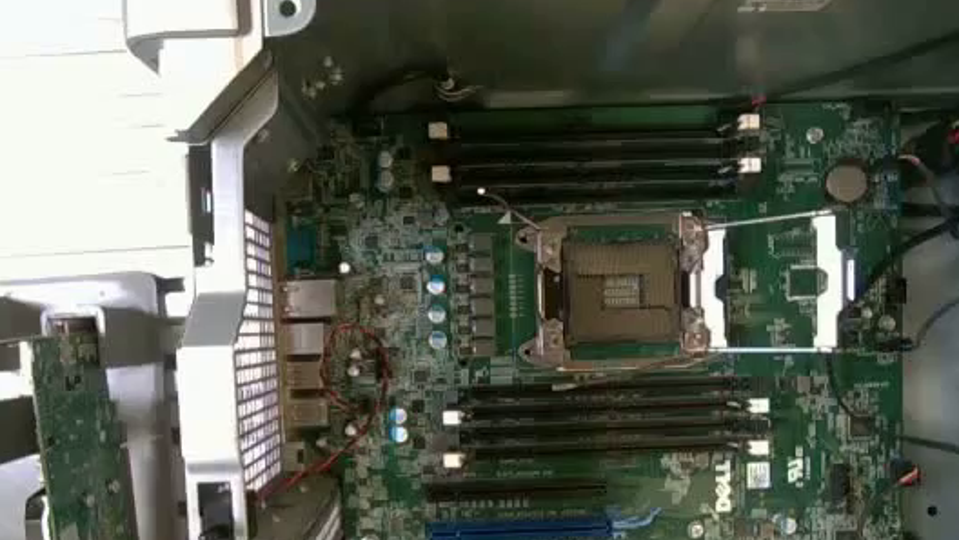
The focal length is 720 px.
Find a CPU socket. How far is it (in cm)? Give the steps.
Location: (618, 275)
Edges: (536, 293), (698, 288)
Apparent span = √((698 − 536)² + (293 − 288)²) = 162 px
True span ≈ 8.0 cm
Depth = focal length × true span ÷ apparent span = 720 × 8.0 ÷ 162 = 35.6 cm
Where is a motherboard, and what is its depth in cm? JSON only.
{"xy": [565, 324], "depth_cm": 35.6}
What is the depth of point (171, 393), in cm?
38.3
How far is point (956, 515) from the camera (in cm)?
36.3
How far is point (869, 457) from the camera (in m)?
0.359
